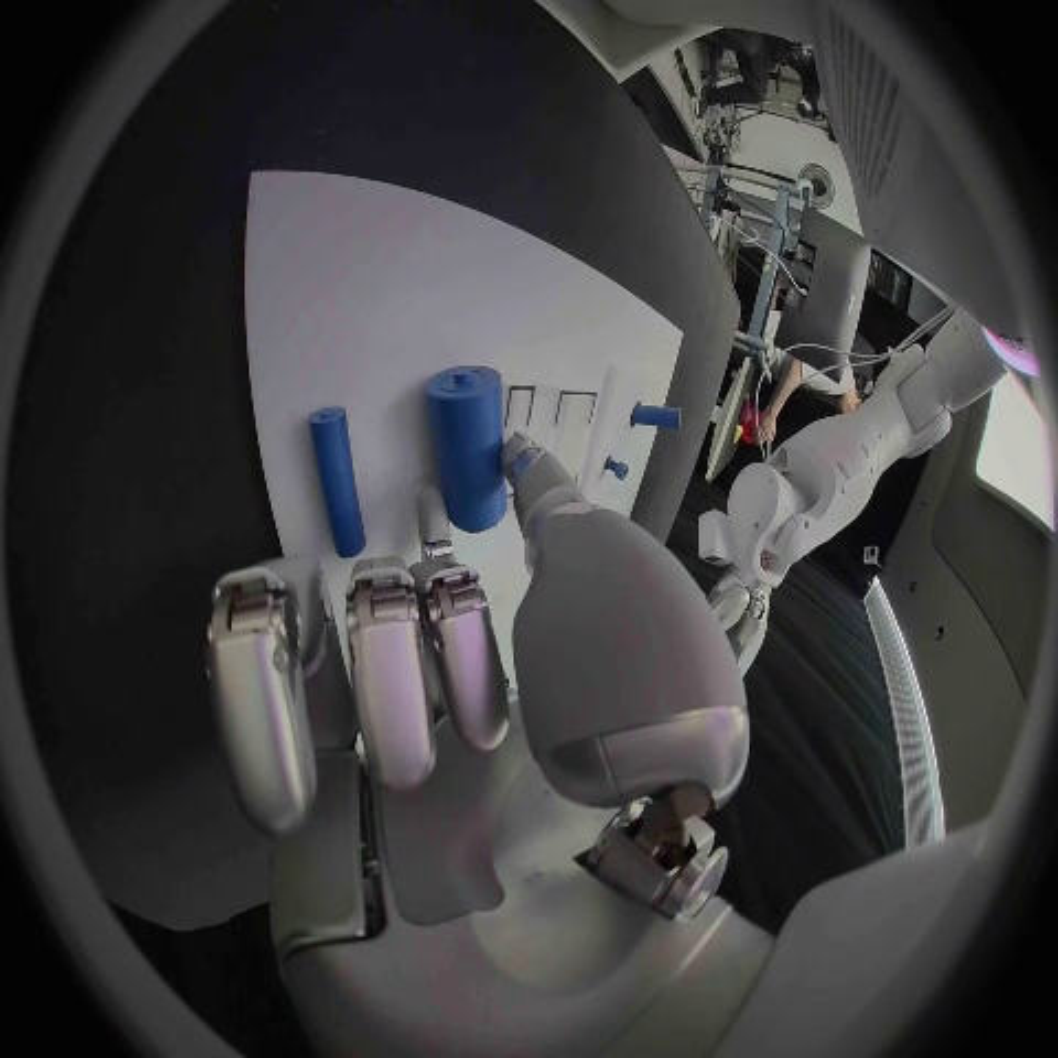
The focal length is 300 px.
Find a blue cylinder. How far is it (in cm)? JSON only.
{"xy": [329, 424], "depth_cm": 8.9}
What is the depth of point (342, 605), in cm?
13.5
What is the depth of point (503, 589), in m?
0.241
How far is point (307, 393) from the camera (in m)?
0.089
